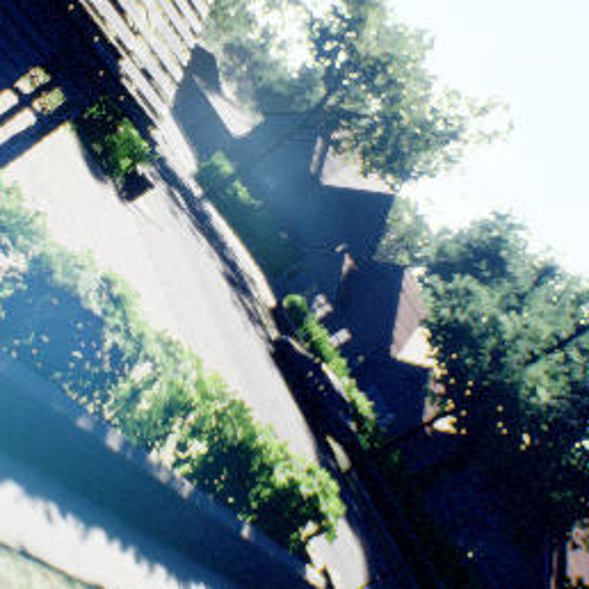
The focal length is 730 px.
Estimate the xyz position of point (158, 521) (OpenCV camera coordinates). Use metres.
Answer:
(-1.93, 3.06, 10.22)

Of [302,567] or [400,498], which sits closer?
[302,567]

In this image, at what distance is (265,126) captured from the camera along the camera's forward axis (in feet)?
203

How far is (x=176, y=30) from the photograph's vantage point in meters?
9.83

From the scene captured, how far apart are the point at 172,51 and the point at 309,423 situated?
69.8ft

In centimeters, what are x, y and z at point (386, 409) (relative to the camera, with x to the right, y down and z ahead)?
(470, 613, 4326)

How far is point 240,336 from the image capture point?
87.0 feet

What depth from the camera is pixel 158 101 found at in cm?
945

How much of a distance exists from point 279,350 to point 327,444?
13.8ft

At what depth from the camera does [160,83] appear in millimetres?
9493

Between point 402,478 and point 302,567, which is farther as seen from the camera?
point 402,478

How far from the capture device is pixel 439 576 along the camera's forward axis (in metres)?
30.1

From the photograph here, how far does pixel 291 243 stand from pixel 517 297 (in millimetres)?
36477

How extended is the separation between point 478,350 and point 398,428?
10667 mm

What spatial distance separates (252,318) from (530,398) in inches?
434

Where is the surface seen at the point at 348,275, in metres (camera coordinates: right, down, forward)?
(3.12, -1.53, 49.40)

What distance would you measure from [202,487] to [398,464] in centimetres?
2209

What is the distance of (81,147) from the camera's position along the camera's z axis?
2066 cm

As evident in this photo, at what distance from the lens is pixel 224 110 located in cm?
6602

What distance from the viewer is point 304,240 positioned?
5937cm
